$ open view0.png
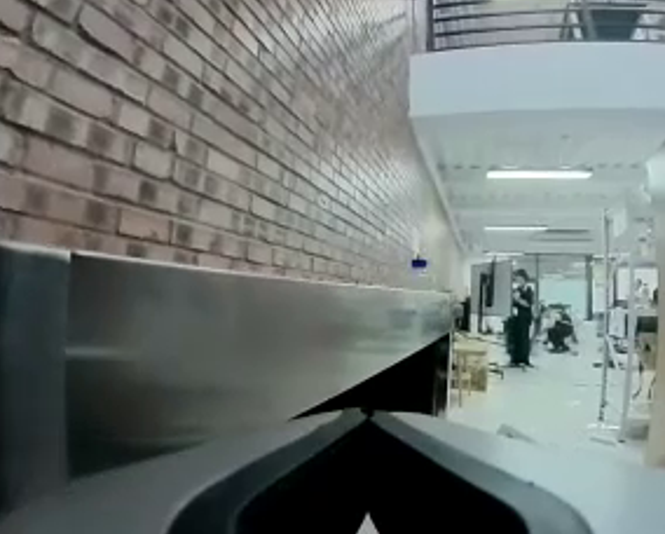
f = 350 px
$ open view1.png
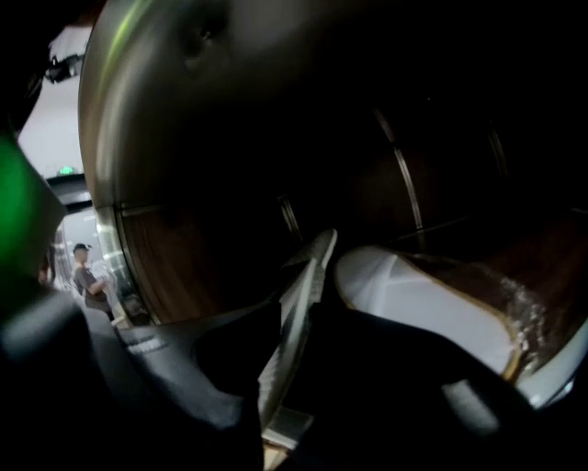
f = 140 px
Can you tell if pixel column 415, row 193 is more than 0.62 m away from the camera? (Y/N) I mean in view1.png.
N

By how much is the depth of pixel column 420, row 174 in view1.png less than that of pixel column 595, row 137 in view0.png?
2.25 m

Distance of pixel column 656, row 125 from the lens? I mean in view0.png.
2.07 m

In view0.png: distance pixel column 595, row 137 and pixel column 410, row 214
1.86 m

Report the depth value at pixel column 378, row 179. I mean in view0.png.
1.97 m

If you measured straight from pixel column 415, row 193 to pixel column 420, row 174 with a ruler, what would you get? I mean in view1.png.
0.05 m

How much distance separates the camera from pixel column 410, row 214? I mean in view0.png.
2.84 m

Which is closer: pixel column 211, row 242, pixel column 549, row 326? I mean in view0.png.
pixel column 211, row 242

